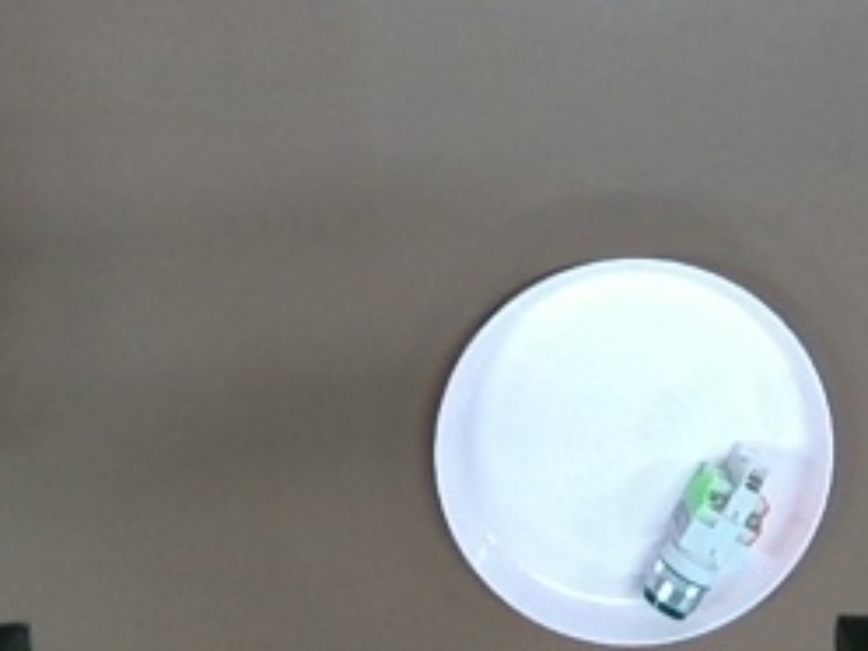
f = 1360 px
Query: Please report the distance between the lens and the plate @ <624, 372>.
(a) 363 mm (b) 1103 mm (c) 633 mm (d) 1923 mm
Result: c
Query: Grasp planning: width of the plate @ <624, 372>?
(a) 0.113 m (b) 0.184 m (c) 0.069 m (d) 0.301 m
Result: b
